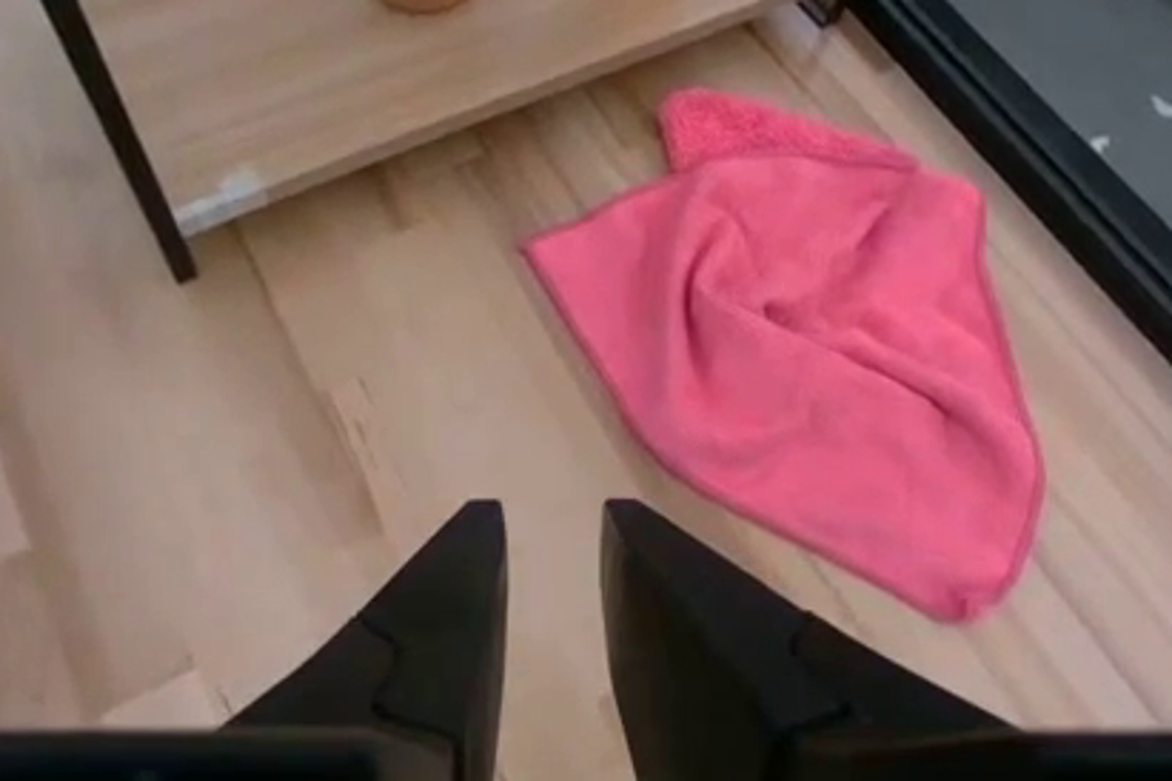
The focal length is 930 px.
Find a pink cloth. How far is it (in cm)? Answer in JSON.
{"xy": [774, 289], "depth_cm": 44.5}
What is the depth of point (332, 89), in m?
0.456
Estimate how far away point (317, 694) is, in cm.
6.2
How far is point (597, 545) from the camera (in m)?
0.409
